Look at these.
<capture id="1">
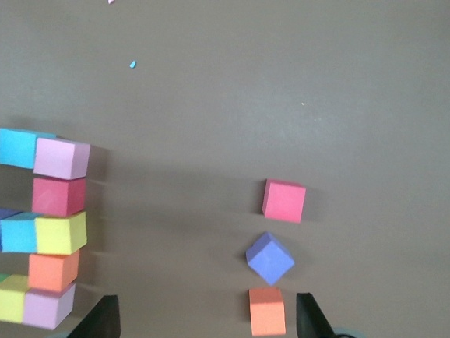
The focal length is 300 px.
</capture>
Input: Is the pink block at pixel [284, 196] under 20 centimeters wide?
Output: Yep
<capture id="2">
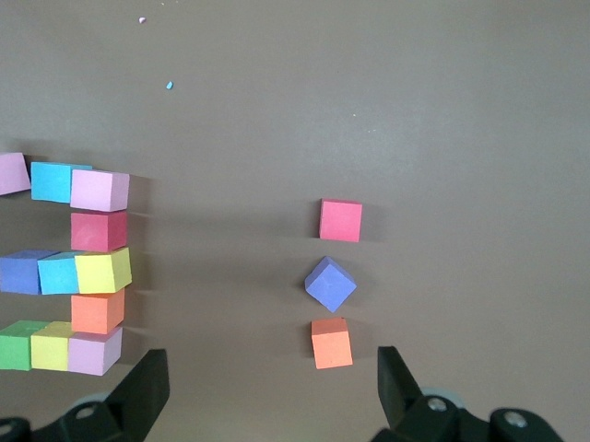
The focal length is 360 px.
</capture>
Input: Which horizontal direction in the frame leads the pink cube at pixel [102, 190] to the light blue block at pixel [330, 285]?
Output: Right
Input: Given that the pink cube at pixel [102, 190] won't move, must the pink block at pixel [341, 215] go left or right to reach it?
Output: Left
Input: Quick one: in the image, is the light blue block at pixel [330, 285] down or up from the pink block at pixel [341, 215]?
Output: Down
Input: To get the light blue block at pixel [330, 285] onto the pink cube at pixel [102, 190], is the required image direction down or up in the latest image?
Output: Up
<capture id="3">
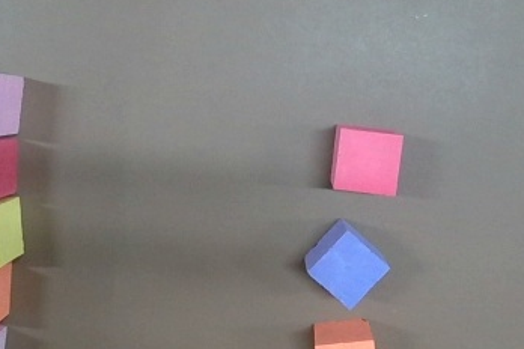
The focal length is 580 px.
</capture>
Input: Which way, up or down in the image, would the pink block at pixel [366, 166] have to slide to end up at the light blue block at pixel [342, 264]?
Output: Down
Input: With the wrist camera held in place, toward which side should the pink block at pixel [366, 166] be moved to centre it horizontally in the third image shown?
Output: Left
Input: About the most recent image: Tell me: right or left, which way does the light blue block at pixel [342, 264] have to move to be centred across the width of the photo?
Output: Left
